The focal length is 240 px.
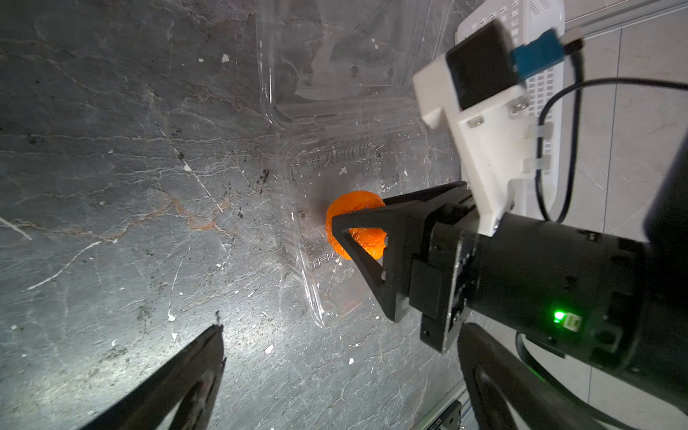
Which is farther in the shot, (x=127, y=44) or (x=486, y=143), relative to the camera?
(x=127, y=44)

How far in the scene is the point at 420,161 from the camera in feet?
1.130

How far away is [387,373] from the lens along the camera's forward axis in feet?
1.064

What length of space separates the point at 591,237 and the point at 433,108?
0.298 ft

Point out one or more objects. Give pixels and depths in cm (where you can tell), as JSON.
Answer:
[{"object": "dark floor", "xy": [112, 186], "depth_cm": 13.8}, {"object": "open clear container", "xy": [316, 297]}]

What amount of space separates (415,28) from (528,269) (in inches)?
12.61

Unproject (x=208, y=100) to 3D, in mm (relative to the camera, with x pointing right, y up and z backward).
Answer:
(-93, 68, -166)

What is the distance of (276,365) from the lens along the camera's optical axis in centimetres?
21.4

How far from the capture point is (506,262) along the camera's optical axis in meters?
0.117

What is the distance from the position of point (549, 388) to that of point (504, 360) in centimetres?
1.1

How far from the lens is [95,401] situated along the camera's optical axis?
0.456 ft

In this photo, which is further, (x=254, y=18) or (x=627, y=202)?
(x=627, y=202)

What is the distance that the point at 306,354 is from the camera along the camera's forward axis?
0.770ft

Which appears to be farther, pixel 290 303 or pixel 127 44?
pixel 290 303

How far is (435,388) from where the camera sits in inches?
16.62

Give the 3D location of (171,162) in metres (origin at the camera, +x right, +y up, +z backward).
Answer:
(-0.111, 0.026, -0.155)

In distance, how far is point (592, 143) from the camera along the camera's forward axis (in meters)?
0.512

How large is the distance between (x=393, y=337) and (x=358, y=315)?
0.086 m
